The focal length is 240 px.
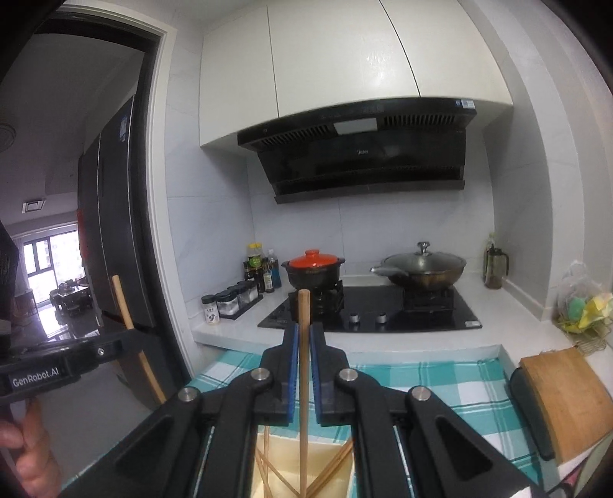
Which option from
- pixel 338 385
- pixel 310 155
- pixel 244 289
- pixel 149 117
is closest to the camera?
pixel 338 385

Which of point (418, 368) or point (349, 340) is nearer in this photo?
point (418, 368)

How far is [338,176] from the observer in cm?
93.3

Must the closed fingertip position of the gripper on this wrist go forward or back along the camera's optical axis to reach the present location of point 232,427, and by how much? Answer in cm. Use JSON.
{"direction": "back", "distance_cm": 7.8}

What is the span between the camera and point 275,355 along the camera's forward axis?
0.089m

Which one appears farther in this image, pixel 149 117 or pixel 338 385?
pixel 149 117

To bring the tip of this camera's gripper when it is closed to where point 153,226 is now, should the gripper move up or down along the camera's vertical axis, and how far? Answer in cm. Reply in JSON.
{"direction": "up", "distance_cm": 16.1}

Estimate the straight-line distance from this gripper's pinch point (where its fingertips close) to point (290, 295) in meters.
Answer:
0.761

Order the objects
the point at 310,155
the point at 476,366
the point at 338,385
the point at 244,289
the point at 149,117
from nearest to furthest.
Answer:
1. the point at 338,385
2. the point at 476,366
3. the point at 149,117
4. the point at 310,155
5. the point at 244,289

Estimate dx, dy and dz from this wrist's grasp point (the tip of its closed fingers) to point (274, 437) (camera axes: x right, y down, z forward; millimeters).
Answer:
(-42, 209, 138)

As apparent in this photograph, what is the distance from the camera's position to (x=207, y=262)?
0.894 meters

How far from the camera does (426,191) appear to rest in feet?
3.003

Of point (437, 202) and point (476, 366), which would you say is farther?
point (437, 202)

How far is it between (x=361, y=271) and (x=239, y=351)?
2.216 ft

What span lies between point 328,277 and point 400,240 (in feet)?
1.381

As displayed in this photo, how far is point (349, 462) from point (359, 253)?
3.125 feet

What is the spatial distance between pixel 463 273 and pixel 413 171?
1.743 ft

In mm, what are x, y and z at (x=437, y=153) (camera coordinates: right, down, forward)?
(520, -431, 724)

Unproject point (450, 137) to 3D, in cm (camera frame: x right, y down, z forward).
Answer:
(55.8, -47.9, 66.2)

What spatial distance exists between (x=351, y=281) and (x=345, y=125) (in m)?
0.697

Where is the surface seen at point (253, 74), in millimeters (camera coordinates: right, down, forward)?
(-190, -738, 680)

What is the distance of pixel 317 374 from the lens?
81mm

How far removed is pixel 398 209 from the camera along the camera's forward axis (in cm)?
98.1

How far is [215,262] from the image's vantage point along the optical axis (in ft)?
3.094

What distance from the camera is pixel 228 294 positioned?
870 mm

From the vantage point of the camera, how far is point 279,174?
0.960 meters

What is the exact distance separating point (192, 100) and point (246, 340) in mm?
983
